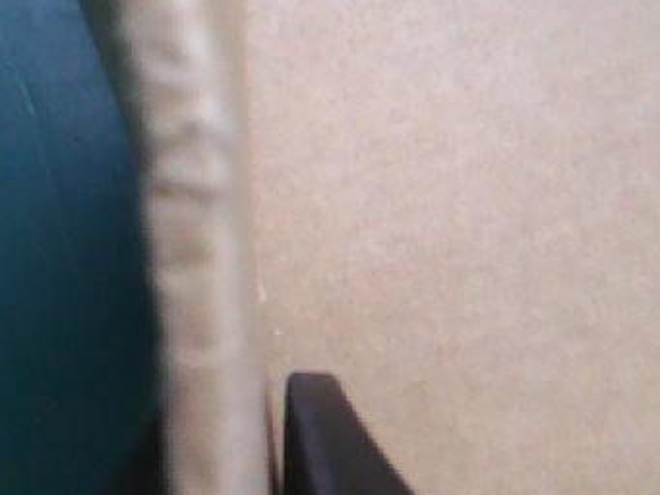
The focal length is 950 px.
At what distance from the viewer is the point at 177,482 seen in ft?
0.295

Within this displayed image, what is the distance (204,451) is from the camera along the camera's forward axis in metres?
0.096

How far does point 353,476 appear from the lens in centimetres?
9.3

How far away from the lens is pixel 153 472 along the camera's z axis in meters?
0.091
